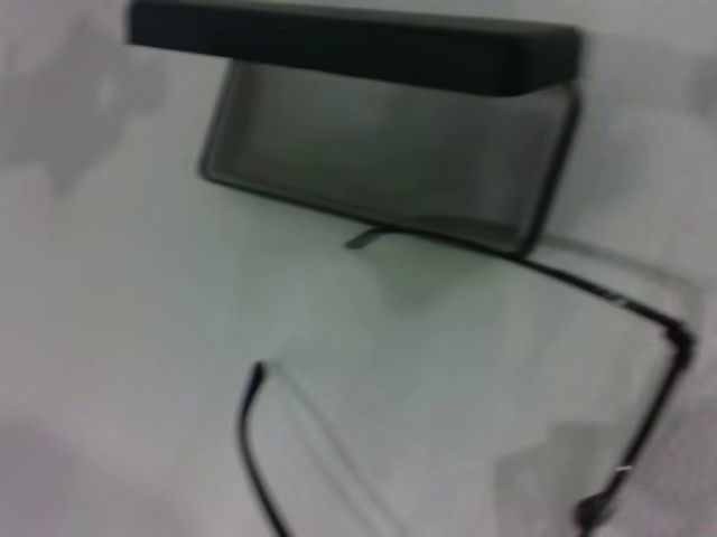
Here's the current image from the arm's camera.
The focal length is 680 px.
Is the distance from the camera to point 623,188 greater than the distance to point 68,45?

No.

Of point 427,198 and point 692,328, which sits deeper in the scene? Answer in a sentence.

Ranking point 427,198 and point 692,328 by depth, the farther comes out as point 427,198.

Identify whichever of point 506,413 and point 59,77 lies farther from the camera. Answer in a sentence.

Of point 506,413 and point 59,77, the more remote from the camera is point 59,77.

